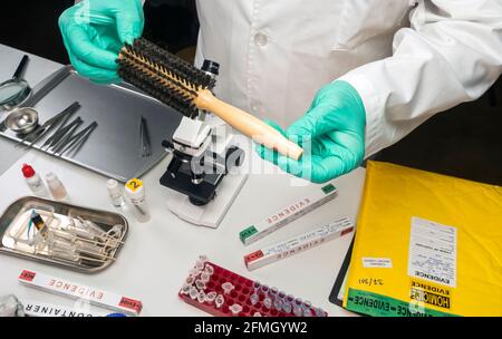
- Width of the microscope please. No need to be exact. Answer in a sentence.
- In reality, the microscope is 0.11 m wide.
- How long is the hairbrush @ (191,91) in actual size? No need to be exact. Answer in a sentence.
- In the real world, the longest dimension of the hairbrush @ (191,91) is about 0.25 m.
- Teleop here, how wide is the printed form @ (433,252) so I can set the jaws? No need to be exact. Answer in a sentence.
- The printed form @ (433,252) is approximately 0.09 m in width.
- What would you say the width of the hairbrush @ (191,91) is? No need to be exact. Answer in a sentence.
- The width across the hairbrush @ (191,91) works out to 0.05 m.
